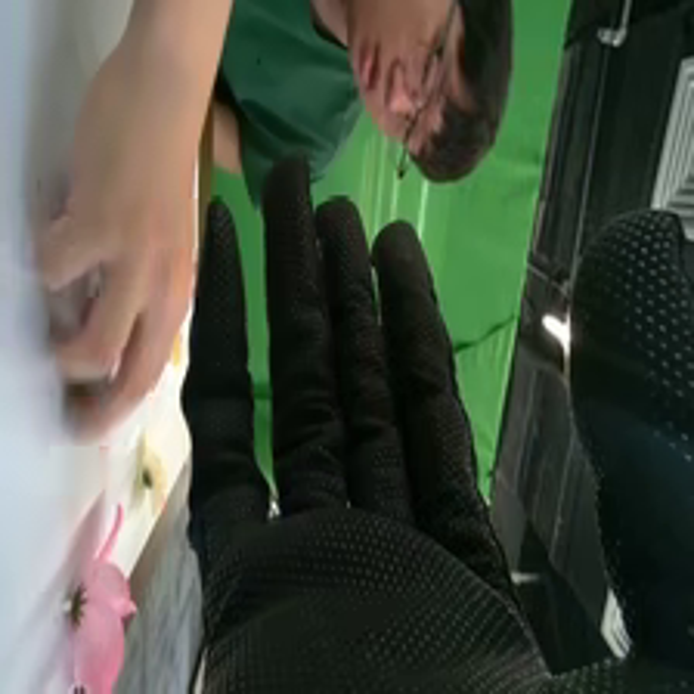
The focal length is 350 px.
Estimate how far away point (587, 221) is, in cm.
215.8
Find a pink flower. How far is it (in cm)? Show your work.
Location: (100, 605)
Opposite edges: (76, 593), (133, 606)
Apparent size = √((133 - 76)² + (606 - 593)²) = 58 px
Physical size ≈ 4.0 cm
Distance = focal length · physical size / apparent size = 350 · 4.0 / 58 = 24.1 cm
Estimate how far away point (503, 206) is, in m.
1.343
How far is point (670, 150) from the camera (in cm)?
167.1
